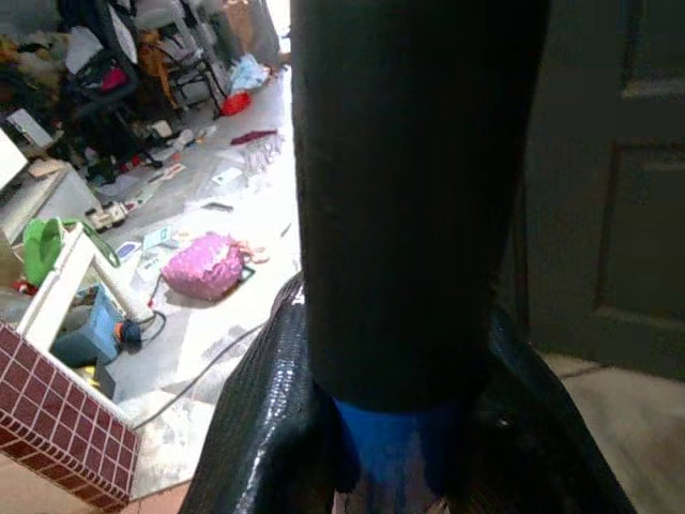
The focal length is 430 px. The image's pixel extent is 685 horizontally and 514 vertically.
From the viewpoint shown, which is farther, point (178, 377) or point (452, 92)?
point (178, 377)

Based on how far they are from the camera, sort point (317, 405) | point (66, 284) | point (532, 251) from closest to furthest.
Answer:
point (317, 405)
point (532, 251)
point (66, 284)

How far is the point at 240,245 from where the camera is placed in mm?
1517

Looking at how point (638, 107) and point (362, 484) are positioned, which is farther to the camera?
point (638, 107)

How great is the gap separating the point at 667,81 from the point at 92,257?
54.63 inches

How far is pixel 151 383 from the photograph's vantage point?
48.99 inches

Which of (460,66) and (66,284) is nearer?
(460,66)

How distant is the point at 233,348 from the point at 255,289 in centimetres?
23.2

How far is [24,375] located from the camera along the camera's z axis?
861 mm

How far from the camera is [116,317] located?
1439 millimetres

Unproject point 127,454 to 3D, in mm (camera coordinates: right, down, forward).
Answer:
(-517, 484, 1045)

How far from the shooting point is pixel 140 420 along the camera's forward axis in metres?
1.159

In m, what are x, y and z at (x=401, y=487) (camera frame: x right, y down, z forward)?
(0.009, 0.035, 0.066)

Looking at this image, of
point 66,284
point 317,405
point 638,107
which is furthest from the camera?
point 66,284

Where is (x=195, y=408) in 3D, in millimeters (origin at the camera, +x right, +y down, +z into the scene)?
(-384, 404, 1131)

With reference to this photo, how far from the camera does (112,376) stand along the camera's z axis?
1.320 meters

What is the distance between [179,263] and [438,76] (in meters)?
1.492

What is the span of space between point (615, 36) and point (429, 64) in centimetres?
60.4

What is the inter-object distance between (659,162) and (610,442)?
0.516m

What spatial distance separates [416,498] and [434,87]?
0.205 feet

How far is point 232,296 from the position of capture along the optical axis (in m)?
1.431

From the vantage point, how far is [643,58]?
0.522 meters

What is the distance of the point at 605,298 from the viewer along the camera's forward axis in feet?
2.578
